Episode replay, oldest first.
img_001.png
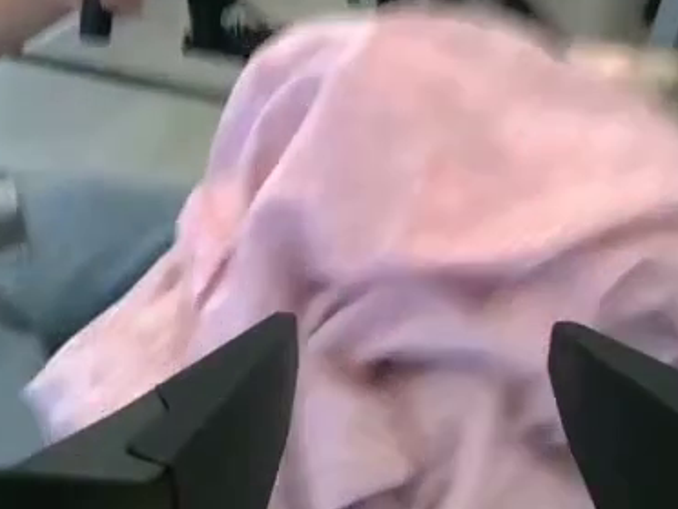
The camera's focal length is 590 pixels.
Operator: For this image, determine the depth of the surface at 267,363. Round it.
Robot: 9 cm
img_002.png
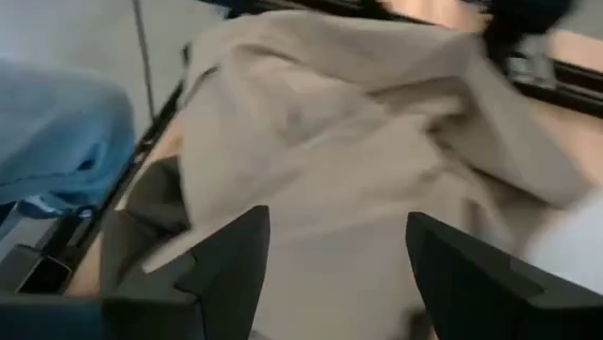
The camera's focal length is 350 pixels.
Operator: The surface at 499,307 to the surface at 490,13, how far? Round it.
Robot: 48 cm
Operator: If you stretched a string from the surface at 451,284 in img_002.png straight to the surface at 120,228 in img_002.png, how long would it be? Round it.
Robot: 27 cm
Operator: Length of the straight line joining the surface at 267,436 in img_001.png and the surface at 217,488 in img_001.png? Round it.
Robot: 2 cm
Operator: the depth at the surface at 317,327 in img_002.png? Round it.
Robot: 23 cm
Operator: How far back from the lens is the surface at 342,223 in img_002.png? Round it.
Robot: 25 cm
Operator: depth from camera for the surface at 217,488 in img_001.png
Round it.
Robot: 7 cm
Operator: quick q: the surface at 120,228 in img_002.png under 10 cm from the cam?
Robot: no
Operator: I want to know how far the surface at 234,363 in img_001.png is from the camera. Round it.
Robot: 8 cm
